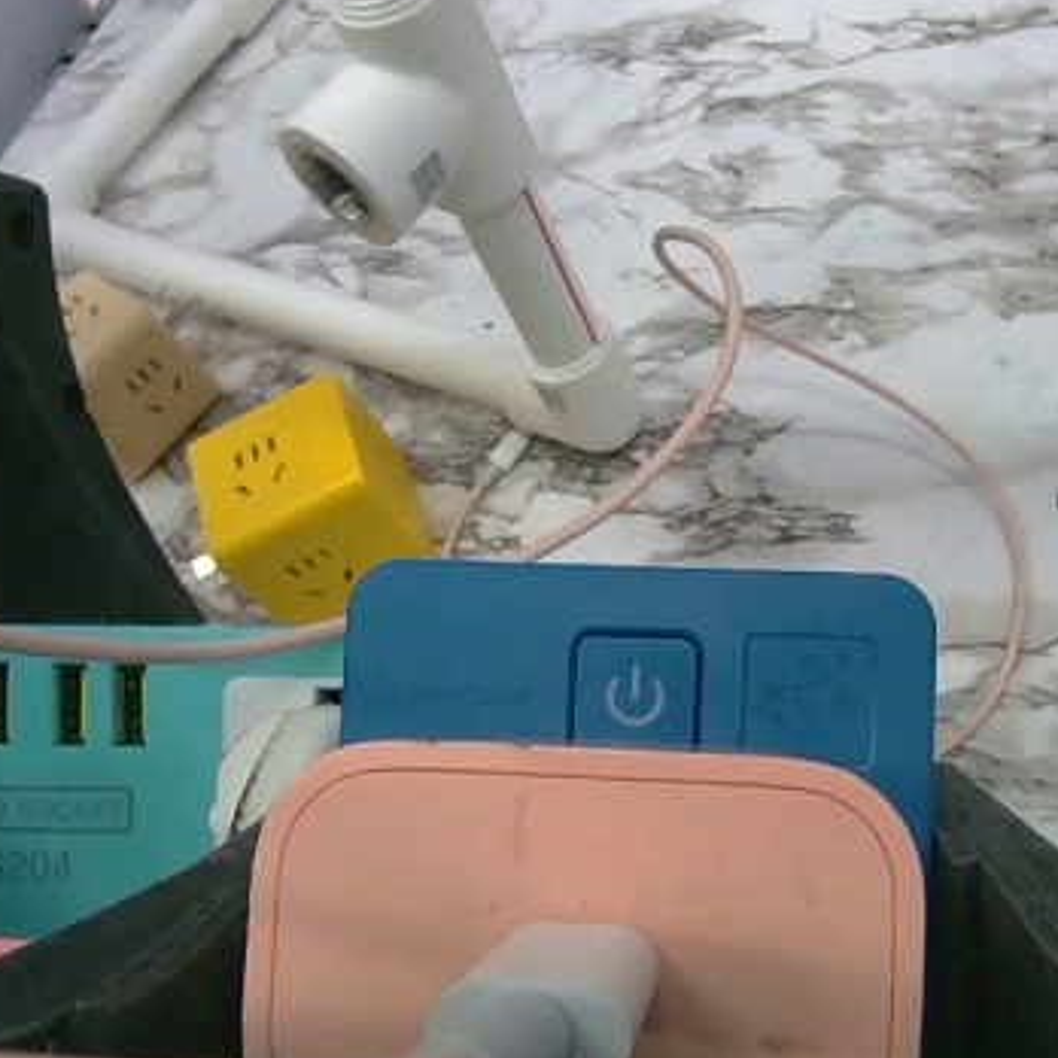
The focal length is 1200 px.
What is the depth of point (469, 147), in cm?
30.6
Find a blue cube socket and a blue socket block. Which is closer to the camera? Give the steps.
Blue cube socket: pixel (810, 664), depth ~ 11.7 cm
Blue socket block: pixel (25, 791), depth ~ 17.9 cm
Compare the depths: 11.7 < 17.9
Closer to the camera: blue cube socket
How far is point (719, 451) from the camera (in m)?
0.427
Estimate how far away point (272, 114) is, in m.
0.613
